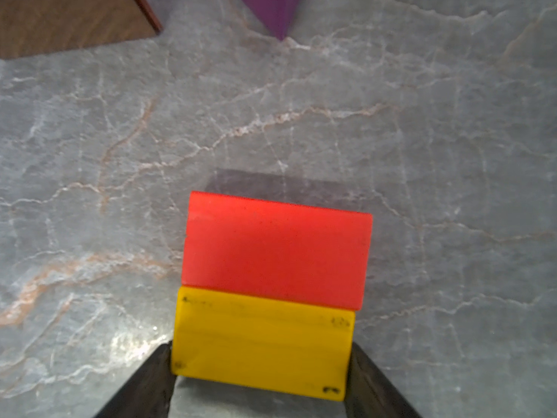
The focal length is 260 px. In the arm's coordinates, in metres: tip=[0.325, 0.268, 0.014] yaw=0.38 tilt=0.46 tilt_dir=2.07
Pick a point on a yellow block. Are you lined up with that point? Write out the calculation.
Yellow block: pixel (262, 340)
Where the gripper would land: (255, 363)
Gap right in the image ≈ 0.002 m
Gap up in the image ≈ 0.014 m
Image right, in the arm's axes = (cos(yaw), sin(yaw)) = (cos(0.38), sin(0.38)) = (0.929, 0.371)
Image up, in the arm's axes = (-sin(yaw), cos(yaw)) = (-0.371, 0.929)
Move = gap right · image right + gap up · image up = 0.002 · (0.929, 0.371) + 0.014 · (-0.371, 0.929) = (-0.003, 0.014) m
New position = tip + move = (0.325, 0.268) + (-0.003, 0.014) = (0.322, 0.282) m
Length of the move = √((-0.003)² + 0.014²) = 0.014 m
Lined up (within 0.02 m)? 0.014 < 0.02, so yes
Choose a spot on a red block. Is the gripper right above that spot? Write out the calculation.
Red block: pixel (278, 249)
Where the gripper would land: (255, 363)
Gap right in the image ≈ 0.008 m
Gap up in the image ≈ 0.042 m
Image right, in the arm's axes = (cos(yaw), sin(yaw)) = (cos(0.38), sin(0.38)) = (0.929, 0.371)
Image up, in the arm's axes = (-sin(yaw), cos(yaw)) = (-0.371, 0.929)
Move = gap right · image right + gap up · image up = 0.008 · (0.929, 0.371) + 0.042 · (-0.371, 0.929) = (-0.008, 0.042) m
New position = tip + move = (0.325, 0.268) + (-0.008, 0.042) = (0.317, 0.310) m
Length of the move = √((-0.008)² + 0.042²) = 0.043 m
Lined up (within 0.02 m)? 0.043 ≥ 0.02, so no
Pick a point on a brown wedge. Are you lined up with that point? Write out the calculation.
Brown wedge: pixel (28, 21)
Where the gripper would land: (255, 363)
Gap right in the image ≈ -0.076 m
Gap up in the image ≈ 0.111 m
Image right, in the arm's axes = (cos(yaw), sin(yaw)) = (cos(0.38), sin(0.38)) = (0.929, 0.371)
Image up, in the arm's axes = (-sin(yaw), cos(yaw)) = (-0.371, 0.929)
Move = gap right · image right + gap up · image up = -0.076 · (0.929, 0.371) + 0.111 · (-0.371, 0.929) = (-0.112, 0.075) m
New position = tip + move = (0.325, 0.268) + (-0.112, 0.075) = (0.213, 0.343) m
Length of the move = √((-0.112)² + 0.075²) = 0.135 m
Lined up (within 0.02 m)? 0.135 ≥ 0.02, so no
